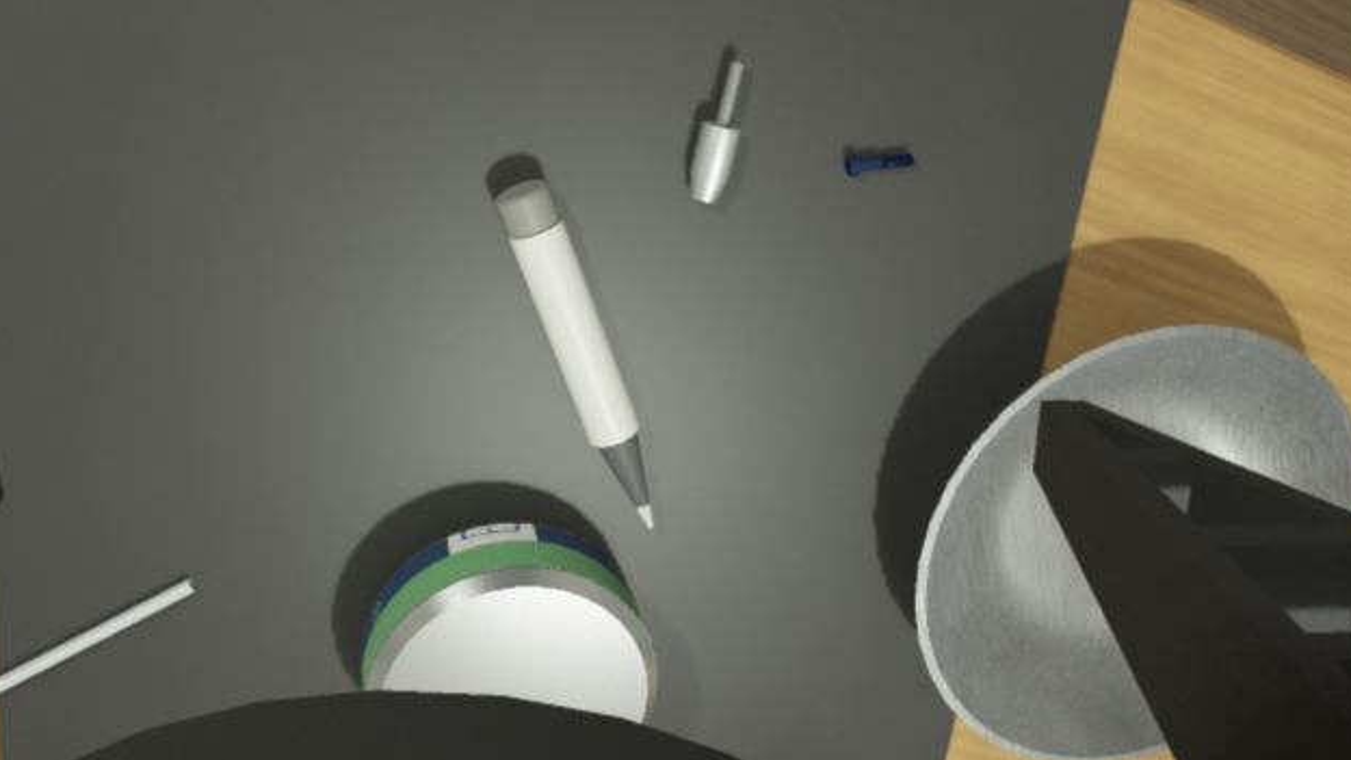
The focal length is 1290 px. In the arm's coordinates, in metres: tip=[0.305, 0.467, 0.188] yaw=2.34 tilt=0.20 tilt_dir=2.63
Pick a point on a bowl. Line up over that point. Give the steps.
Bowl: at (1020, 572)
Going straight down, the gripper lands at: (409, 90)
Error right in the picture ≈ 0.189 m
Error up in the picture ≈ -0.169 m
Picture right, in the arm's axes = (cos(yaw), sin(yaw)) = (cos(2.34), sin(2.34)) = (-0.696, 0.718)
Picture up, in the arm's axes = (-sin(yaw), cos(yaw)) = (-0.718, -0.696)
Move = error right × picture right + error up × picture up = 0.189 × (-0.696, 0.718) + (-0.169) × (-0.718, -0.696) = (-0.010, 0.253) m
Target = tip + move = (0.305, 0.467) + (-0.010, 0.253) = (0.295, 0.720) m
Length of the move = √((-0.010)² + 0.253²) = 0.253 m
Already lined up (within 0.02 m)? 0.253 ≥ 0.02, so no
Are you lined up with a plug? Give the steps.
Plug: at (717, 143)
Going straight down, the gripper lands at: (409, 90)
Error right in the picture ≈ 0.082 m
Error up in the picture ≈ -0.018 m
Picture right, in the arm's axes = (cos(yaw), sin(yaw)) = (cos(2.34), sin(2.34)) = (-0.696, 0.718)
Picture up, in the arm's axes = (-sin(yaw), cos(yaw)) = (-0.718, -0.696)
Move = error right × picture right + error up × picture up = 0.082 × (-0.696, 0.718) + (-0.018) × (-0.718, -0.696) = (-0.044, 0.071) m
Target = tip + move = (0.305, 0.467) + (-0.044, 0.071) = (0.261, 0.538) m
Length of the move = √((-0.044)² + 0.071²) = 0.084 m
Lined up (within 0.02 m)? 0.084 ≥ 0.02, so no
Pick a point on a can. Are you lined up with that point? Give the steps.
Can: at (514, 624)
Going straight down, the gripper lands at: (409, 90)
Error right in the picture ≈ 0.016 m
Error up in the picture ≈ -0.144 m
Picture right, in the arm's axes = (cos(yaw), sin(yaw)) = (cos(2.34), sin(2.34)) = (-0.696, 0.718)
Picture up, in the arm's axes = (-sin(yaw), cos(yaw)) = (-0.718, -0.696)
Move = error right × picture right + error up × picture up = 0.016 × (-0.696, 0.718) + (-0.144) × (-0.718, -0.696) = (0.092, 0.112) m
Target = tip + move = (0.305, 0.467) + (0.092, 0.112) = (0.397, 0.579) m
Length of the move = √(0.092² + 0.112²) = 0.145 m
Lined up (within 0.02 m)? 0.145 ≥ 0.02, so no
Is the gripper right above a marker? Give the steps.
Marker: at (574, 332)
Going straight down, the gripper lands at: (409, 90)
Error right in the picture ≈ 0.039 m
Error up in the picture ≈ -0.066 m
Picture right, in the arm's axes = (cos(yaw), sin(yaw)) = (cos(2.34), sin(2.34)) = (-0.696, 0.718)
Picture up, in the arm's axes = (-sin(yaw), cos(yaw)) = (-0.718, -0.696)
Move = error right × picture right + error up × picture up = 0.039 × (-0.696, 0.718) + (-0.066) × (-0.718, -0.696) = (0.020, 0.074) m
Target = tip + move = (0.305, 0.467) + (0.020, 0.074) = (0.325, 0.541) m
Length of the move = √(0.020² + 0.074²) = 0.077 m
Lined up (within 0.02 m)? 0.077 ≥ 0.02, so no
